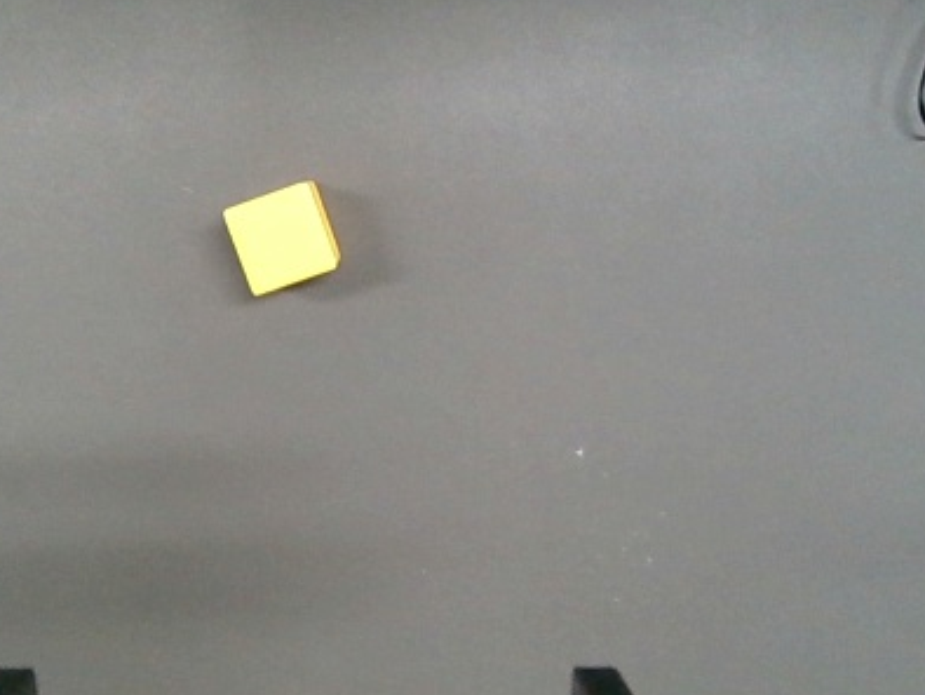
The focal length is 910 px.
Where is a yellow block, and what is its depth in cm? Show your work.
Location: (280, 228)
Edge pixels: (237, 254), (328, 222)
Span in pixels = √((328 - 237)² + (254 - 222)²) = 96 px
Actual span ≈ 5.3 cm
Distance = focal length × actual span / span in pixels = 910 × 5.3 / 96 = 50.2 cm
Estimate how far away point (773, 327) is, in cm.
54.5
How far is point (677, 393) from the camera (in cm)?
55.6
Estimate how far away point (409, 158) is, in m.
0.53
